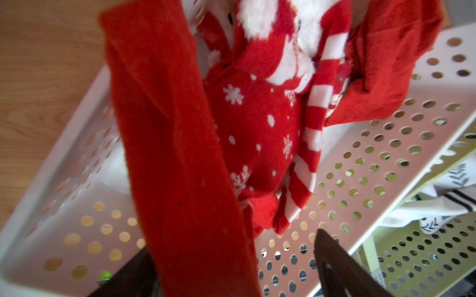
| the white basket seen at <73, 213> forward distance from tips along the gripper's axis | 0.025 metres |
| L/R of the white basket w.r.t. gripper | left |
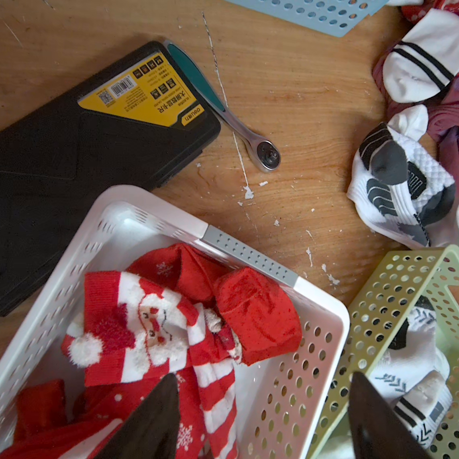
| the white basket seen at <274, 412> forward distance from tips along the gripper's axis | 0.089 metres |
| L/R of the white sock seen at <422, 66> w.r.t. gripper | right |
